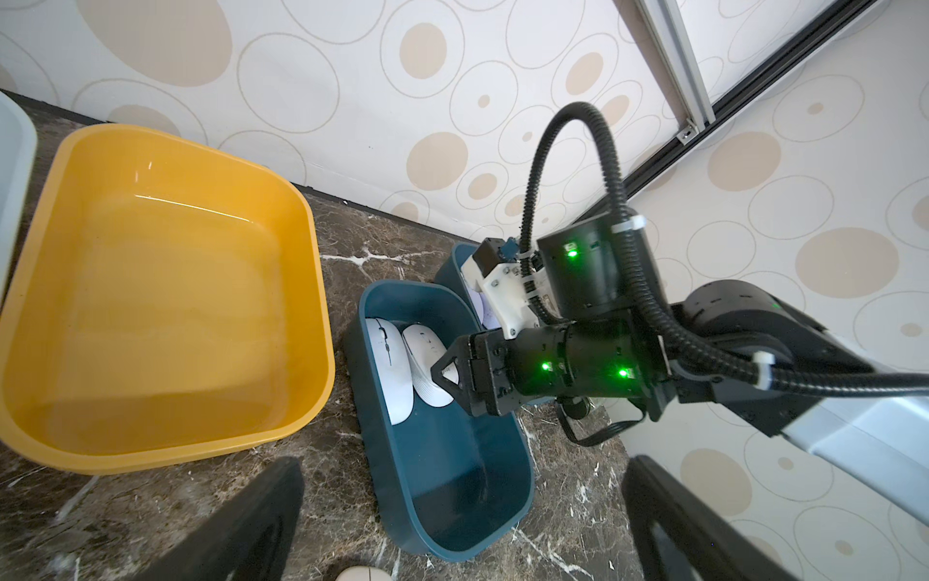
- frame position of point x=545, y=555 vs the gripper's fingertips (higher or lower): Lower.
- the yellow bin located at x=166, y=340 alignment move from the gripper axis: Left by 224 mm, then down by 55 mm.
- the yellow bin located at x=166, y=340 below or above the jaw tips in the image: Above.
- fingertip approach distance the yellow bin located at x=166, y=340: 143 mm.
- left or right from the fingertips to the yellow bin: Left.
